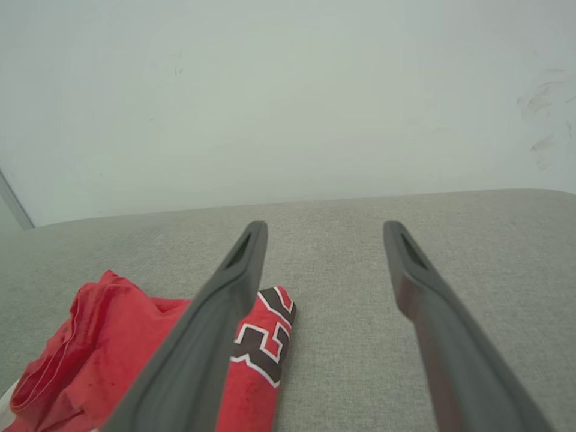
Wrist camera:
**Question:** Checking: how far is point <30, 369> from the garment located at <119, 354>? Use cm. Round it.
**Answer:** About 7 centimetres.

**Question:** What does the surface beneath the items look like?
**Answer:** Plain, grey and fabric-like

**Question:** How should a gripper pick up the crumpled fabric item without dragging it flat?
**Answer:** Pinch a raised fold and lift

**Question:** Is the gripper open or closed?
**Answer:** The gripper is open.

**Question:** Would you say the garment located at <119, 354> or point <375, 182> is farther from the camera?
**Answer:** Point <375, 182>.

